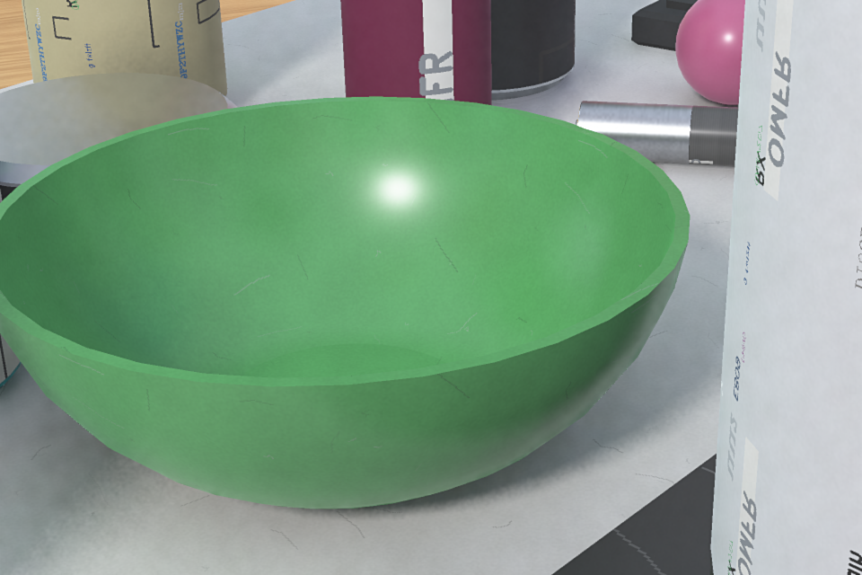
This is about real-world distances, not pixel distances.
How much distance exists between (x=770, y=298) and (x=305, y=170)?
21.8 centimetres

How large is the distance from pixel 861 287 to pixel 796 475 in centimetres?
3.0

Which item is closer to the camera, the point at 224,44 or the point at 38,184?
the point at 38,184

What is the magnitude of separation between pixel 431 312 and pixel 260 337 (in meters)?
0.042

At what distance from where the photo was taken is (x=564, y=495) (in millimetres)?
322

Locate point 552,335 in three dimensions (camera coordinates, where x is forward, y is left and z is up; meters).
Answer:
(0.276, -0.022, -0.009)

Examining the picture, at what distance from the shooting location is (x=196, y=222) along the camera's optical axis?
1.261 ft

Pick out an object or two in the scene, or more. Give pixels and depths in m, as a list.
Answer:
- bowl (338, 291): 0.389 m

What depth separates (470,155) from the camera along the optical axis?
1.277 feet

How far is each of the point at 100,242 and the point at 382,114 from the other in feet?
0.260

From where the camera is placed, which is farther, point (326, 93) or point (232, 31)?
point (232, 31)

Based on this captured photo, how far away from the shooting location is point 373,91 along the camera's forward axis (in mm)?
453

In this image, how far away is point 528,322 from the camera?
367mm

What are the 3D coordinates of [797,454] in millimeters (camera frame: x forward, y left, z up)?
(194, -46, -21)

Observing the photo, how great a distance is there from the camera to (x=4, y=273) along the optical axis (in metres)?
0.324

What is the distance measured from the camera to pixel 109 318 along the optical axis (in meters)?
0.357

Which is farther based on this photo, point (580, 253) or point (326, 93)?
point (326, 93)

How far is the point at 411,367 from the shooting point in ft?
1.196
